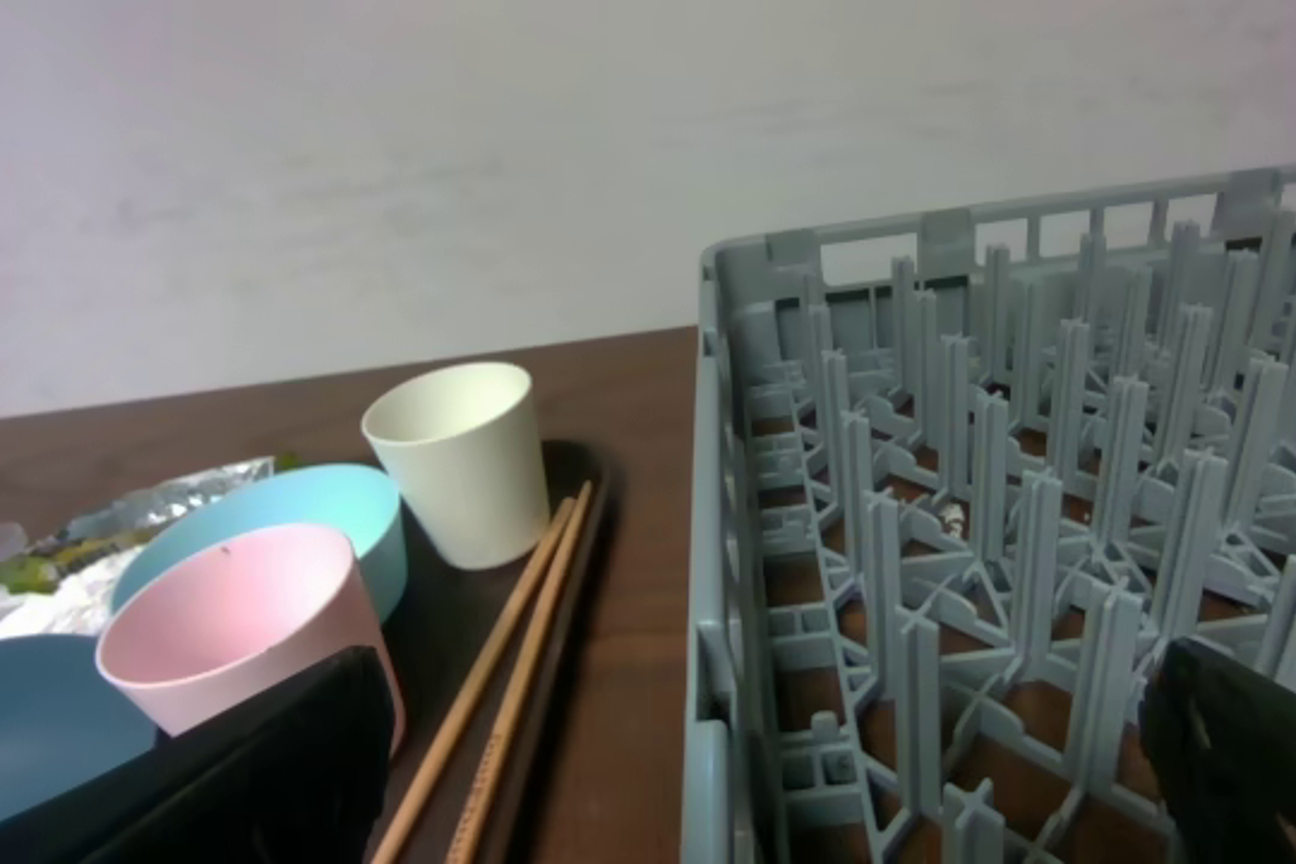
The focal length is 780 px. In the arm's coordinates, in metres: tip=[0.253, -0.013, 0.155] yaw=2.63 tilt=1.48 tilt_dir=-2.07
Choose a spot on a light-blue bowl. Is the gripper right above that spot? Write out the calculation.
Light-blue bowl: at (344, 495)
Spot straight below the gripper: below the picture
Offset right in the picture: about -0.227 m
Offset up in the picture: about 0.252 m
Picture right, in the arm's axes = (cos(yaw), sin(yaw)) = (cos(2.63), sin(2.63)) = (-0.872, 0.490)
Picture up, in the arm's axes = (-sin(yaw), cos(yaw)) = (-0.490, -0.872)
Move = offset right * picture right + offset up * picture up = -0.227 * (-0.872, 0.490) + 0.252 * (-0.490, -0.872) = (0.074, -0.331) m
Goal = tip + move = (0.253, -0.013) + (0.074, -0.331) = (0.327, -0.344) m
Length of the move = sqrt(0.074^2 + (-0.331)^2) = 0.339 m
Lined up (within 0.02 m)? 0.339 >= 0.02, so no
